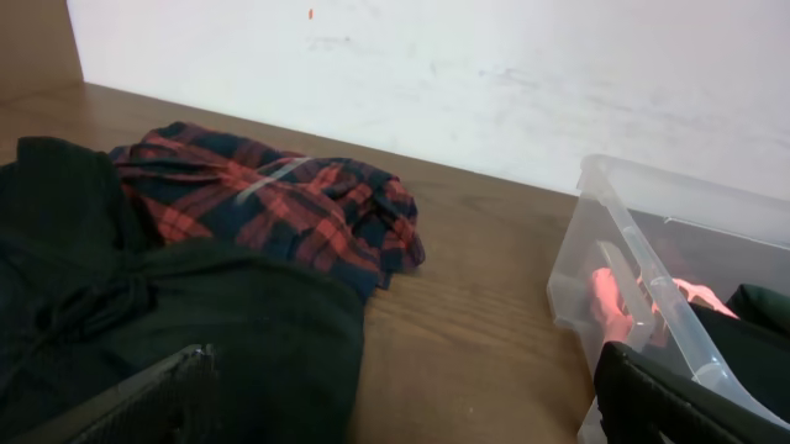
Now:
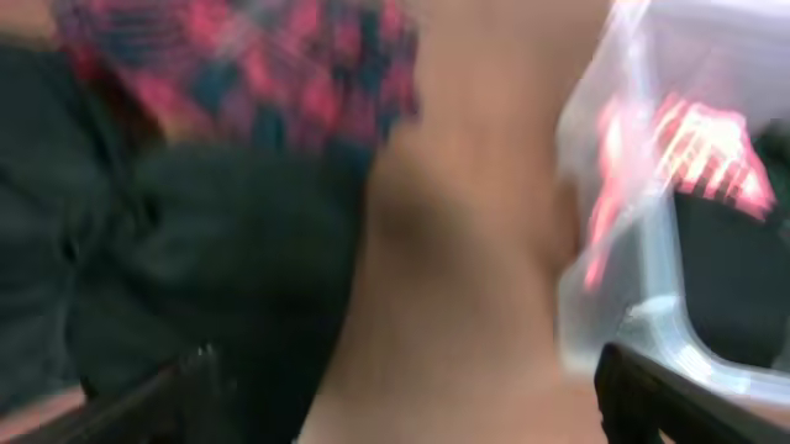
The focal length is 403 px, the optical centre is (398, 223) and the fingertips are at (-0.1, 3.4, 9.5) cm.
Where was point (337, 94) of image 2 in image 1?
[348, 232]
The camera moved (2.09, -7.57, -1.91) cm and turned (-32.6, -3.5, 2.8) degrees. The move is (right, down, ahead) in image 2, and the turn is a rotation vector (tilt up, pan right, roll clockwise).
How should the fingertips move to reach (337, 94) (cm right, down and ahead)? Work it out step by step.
Match in image 1: (348, 232)
Lens distortion: small
Without the rotation = (348, 232) rotated by (32.6, 3.5, -2.8) degrees = (361, -19)
Disparity in y = -19 - 94 = -113 px
Pixels from centre = -19 - 223 = -242 px
Depth = (focal length · move down - pixels from centre · move ahead) / disparity = (403 · (-7.57) - (-242) · (-1.91)) / (-113) = (-3050.71 - 462.22) / (-113) = -3512.93 / (-113) = 31.1 cm
Right of the camera = (x - centre x) · depth / focal length = (337 - 398) · 31.1 / 403 = -4.7 cm
Down from the camera = (y - centre y) · depth / focal length = (94 - 223) · 31.1 / 403 = -10.0 cm
Offset = (right, down, depth) - fingertips = (-4.7, -10.0, 31.1) - (-0.1, 3.4, 9.5) = (-4.6, -13.4, 21.6) cm
Between the fingers? no
